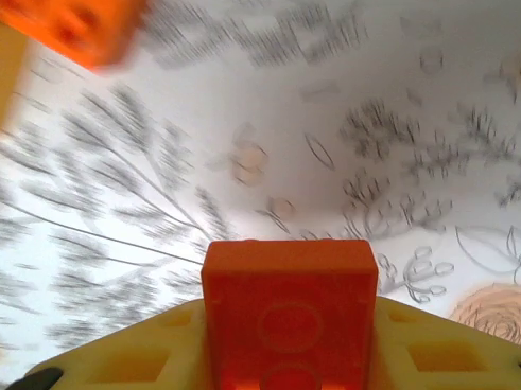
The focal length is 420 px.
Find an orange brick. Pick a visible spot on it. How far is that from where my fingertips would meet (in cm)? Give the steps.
Where the fingertips would meet: pixel (288, 318), depth ≈ 9.3 cm
Orange brick: pixel (291, 303), depth ≈ 7.3 cm
Ahead = object depth − fingertip depth = 7.3 − 9.3 = -2.0 cm
Right of the fingertips ≈ 0.0 cm
Down from the fingertips ≈ -1.0 cm
Total distance = √(ahead² + right² + down²) = √((-2.0)² + 0.0² + (-1.0)²) = 2.2 cm
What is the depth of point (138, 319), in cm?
15.2
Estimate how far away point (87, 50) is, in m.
0.105
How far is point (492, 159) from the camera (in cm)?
12.7
